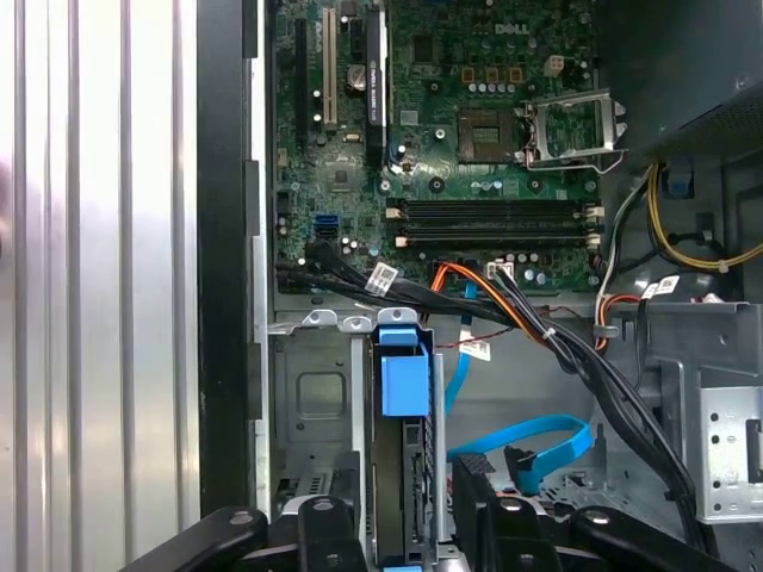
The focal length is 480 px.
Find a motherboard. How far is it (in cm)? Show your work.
Pixel: (414, 149)
Opposite edges: (277, 147), (601, 147)
Apparent span = 601 - 277 = 324 px
Real span: about 23.8 cm
Depth = focal length * real span / apparent span = 480 * 23.8 / 324 = 35.3 cm
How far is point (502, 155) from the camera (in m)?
0.354
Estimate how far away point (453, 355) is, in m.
0.334
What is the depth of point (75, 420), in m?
0.357
